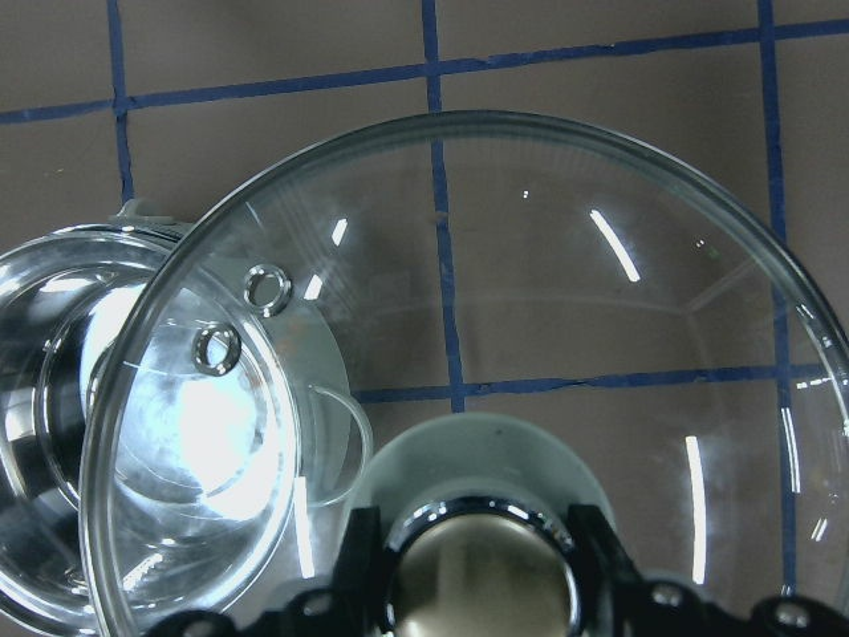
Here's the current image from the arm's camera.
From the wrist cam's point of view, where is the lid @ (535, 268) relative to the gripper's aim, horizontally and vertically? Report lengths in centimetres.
6.3 centimetres to the right / 6.2 centimetres up.
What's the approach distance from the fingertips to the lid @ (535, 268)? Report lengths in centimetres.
28.4 centimetres.
